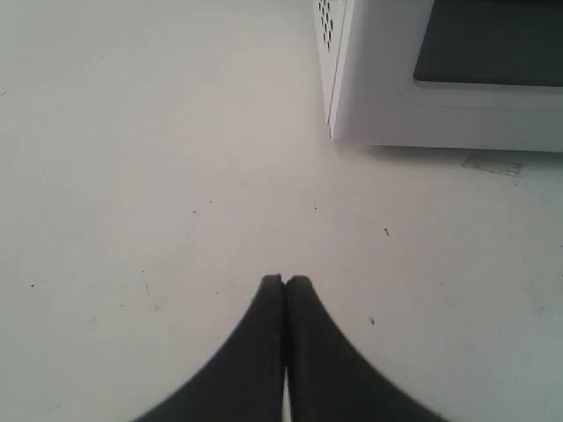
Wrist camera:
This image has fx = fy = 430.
the spot at (325, 118) depth value: 0.380 metres
the spot at (380, 311) depth value: 0.260 metres
the spot at (354, 120) depth value: 0.338 metres
the spot at (549, 55) depth value: 0.306 metres
the spot at (464, 45) depth value: 0.300 metres
